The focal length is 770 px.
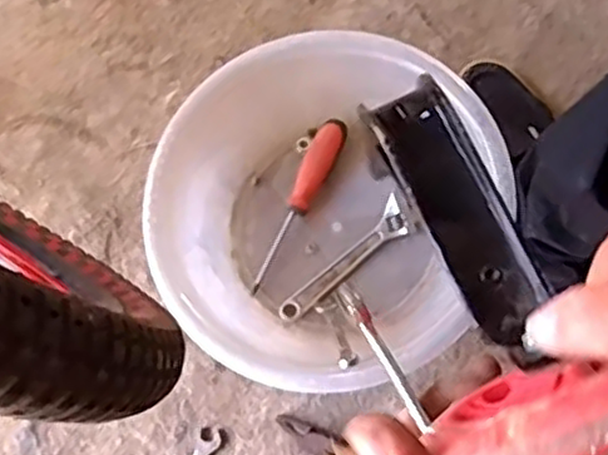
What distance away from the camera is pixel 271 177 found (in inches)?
33.75

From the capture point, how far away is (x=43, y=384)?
30.4 cm

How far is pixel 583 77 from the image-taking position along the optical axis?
850 millimetres

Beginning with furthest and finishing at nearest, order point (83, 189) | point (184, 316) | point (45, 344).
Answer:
1. point (83, 189)
2. point (184, 316)
3. point (45, 344)

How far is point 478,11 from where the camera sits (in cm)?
87.7

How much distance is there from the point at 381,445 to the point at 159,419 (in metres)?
0.611

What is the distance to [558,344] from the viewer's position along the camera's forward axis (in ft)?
0.715

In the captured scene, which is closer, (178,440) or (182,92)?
(178,440)

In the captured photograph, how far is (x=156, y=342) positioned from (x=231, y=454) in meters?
0.440

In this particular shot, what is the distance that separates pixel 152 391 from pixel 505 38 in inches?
25.01

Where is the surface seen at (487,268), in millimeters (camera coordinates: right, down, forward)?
(71, 16, 298)

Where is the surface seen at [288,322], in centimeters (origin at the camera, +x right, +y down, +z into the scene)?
(-1.5, 9.9, 80.8)

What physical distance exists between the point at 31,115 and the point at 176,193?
0.252 meters

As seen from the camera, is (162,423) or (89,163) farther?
(89,163)

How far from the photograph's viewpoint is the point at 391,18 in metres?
0.890

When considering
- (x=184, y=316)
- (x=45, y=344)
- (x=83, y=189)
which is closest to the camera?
(x=45, y=344)

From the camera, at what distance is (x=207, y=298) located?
75.7 cm

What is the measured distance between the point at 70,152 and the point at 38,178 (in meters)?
0.046

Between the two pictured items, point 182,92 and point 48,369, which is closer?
point 48,369

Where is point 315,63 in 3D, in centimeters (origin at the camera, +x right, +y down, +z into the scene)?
(1.2, -16.4, 77.6)

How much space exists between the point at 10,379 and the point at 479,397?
6.81 inches

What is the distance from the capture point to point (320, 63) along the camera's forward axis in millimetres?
775

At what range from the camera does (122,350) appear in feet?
1.129
